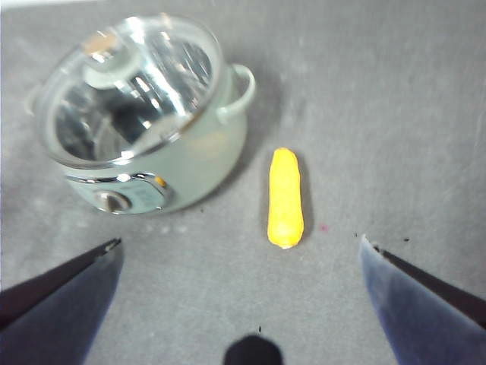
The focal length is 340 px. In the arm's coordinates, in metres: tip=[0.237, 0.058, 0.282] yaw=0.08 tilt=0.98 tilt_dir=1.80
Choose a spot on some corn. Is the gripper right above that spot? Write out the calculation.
Corn: at (285, 198)
Going straight down, the gripper lands at: (303, 361)
Offset right in the picture ≈ -0.005 m
Offset up in the picture ≈ 0.162 m
Picture right, in the arm's axes = (cos(yaw), sin(yaw)) = (cos(0.08), sin(0.08)) = (0.997, 0.080)
Picture up, in the arm's axes = (-sin(yaw), cos(yaw)) = (-0.080, 0.997)
Move = offset right × picture right + offset up × picture up = -0.005 × (0.997, 0.080) + 0.162 × (-0.080, 0.997) = (-0.018, 0.161) m
New position = tip + move = (0.237, 0.058) + (-0.018, 0.161) = (0.219, 0.219) m
Distance to move = √((-0.018)² + 0.161²) = 0.162 m
Lined up (within 0.02 m)? 0.162 ≥ 0.02, so no
